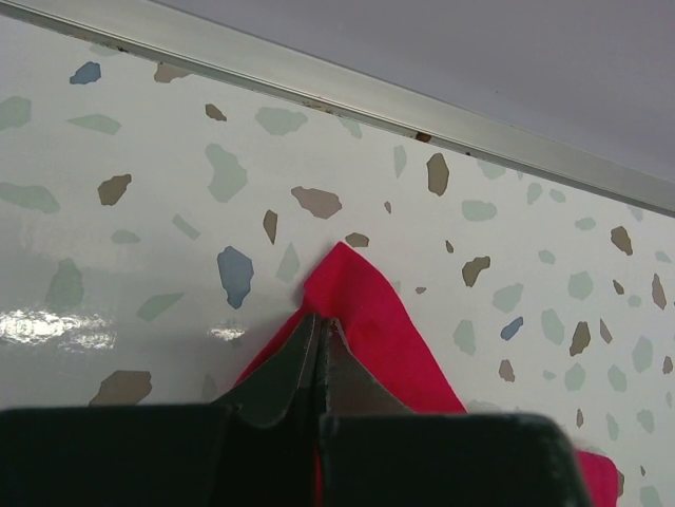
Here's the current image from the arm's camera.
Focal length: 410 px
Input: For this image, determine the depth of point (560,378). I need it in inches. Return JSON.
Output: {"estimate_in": 7.9}
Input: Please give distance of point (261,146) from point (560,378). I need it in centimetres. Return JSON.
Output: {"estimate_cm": 17.8}
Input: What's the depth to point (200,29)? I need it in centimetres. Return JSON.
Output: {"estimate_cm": 16.4}
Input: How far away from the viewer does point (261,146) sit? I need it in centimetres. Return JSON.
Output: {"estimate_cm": 15.9}
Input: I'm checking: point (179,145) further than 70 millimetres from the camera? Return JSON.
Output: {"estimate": true}
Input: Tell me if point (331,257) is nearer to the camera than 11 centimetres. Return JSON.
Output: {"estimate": false}
